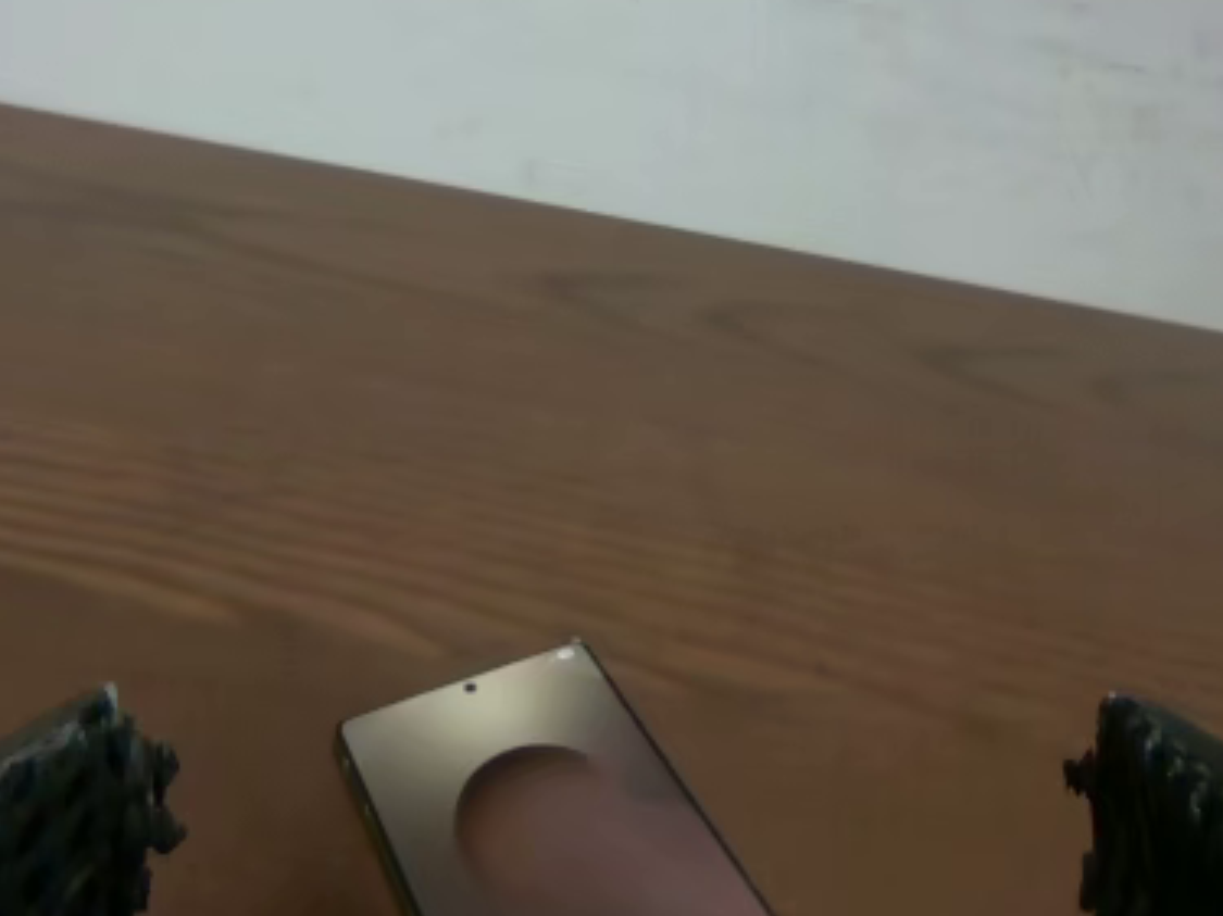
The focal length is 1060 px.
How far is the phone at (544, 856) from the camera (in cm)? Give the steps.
Physical span ≈ 7.6 cm
Edges: (409, 915), (687, 795)
Apparent span = √((687 − 409)² + (915 − 795)²) = 303 px
Depth = focal length × physical span / apparent span = 1060 × 7.6 / 303 = 26.6 cm
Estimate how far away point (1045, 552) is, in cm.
41.8
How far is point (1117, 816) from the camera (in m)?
0.091
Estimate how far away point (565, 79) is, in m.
0.588
